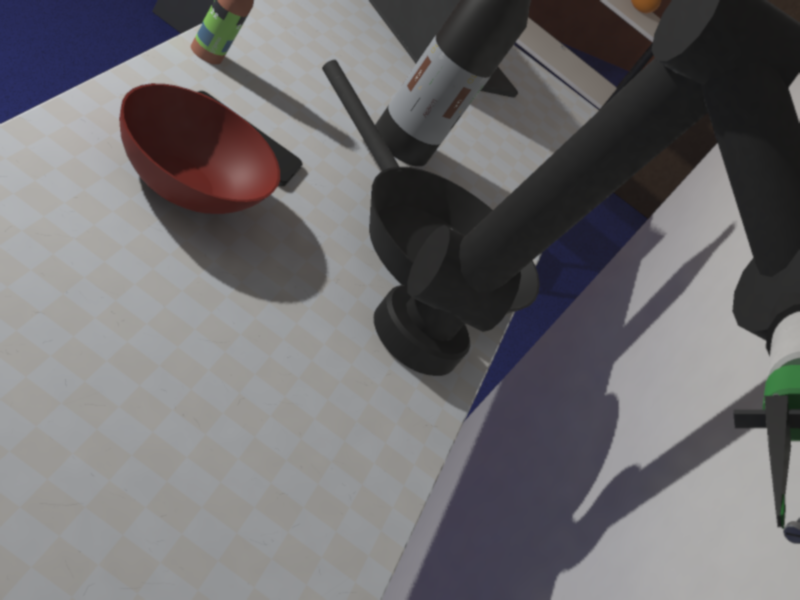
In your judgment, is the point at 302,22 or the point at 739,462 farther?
the point at 302,22

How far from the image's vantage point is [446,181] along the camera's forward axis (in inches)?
55.42

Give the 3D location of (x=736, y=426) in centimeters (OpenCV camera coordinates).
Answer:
(21.4, 8.0, 70.5)

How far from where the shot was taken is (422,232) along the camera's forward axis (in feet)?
4.480

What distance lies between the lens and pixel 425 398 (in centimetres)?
113.6

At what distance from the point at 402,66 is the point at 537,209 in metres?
0.751

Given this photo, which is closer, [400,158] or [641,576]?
[641,576]

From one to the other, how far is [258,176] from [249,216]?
0.044 m

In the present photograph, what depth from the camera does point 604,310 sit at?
6.342ft

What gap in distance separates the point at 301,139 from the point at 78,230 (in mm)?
412

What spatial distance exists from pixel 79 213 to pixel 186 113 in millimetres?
211

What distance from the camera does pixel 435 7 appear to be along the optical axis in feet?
5.486

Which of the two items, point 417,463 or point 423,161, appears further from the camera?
point 423,161

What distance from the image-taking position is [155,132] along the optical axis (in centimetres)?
117.8

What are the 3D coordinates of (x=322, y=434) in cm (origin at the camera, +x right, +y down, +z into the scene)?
(-7.1, 12.3, 101.1)

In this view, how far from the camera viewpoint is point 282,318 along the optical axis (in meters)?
1.098

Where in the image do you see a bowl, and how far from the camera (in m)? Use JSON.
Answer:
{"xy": [195, 150], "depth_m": 1.204}

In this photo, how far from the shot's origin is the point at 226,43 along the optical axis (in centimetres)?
136.4
